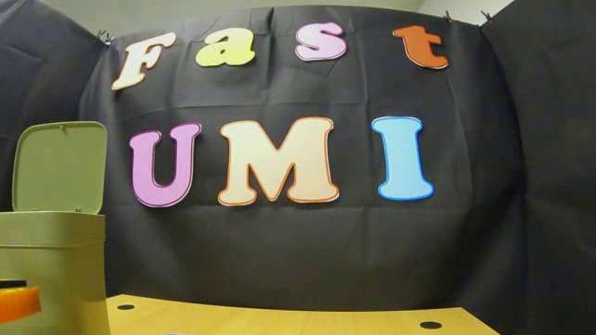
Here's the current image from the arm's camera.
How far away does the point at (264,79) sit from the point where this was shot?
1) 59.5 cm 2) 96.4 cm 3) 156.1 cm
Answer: 2) 96.4 cm
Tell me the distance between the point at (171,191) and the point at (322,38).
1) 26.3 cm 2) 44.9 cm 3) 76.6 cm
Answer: 3) 76.6 cm
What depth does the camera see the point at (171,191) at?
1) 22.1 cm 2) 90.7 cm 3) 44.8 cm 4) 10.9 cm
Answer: 2) 90.7 cm
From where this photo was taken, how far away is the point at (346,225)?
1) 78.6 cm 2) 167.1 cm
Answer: 1) 78.6 cm
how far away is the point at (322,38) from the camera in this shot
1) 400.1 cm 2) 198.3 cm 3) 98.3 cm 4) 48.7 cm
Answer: 3) 98.3 cm
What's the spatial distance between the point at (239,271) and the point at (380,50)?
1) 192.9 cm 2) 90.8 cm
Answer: 2) 90.8 cm
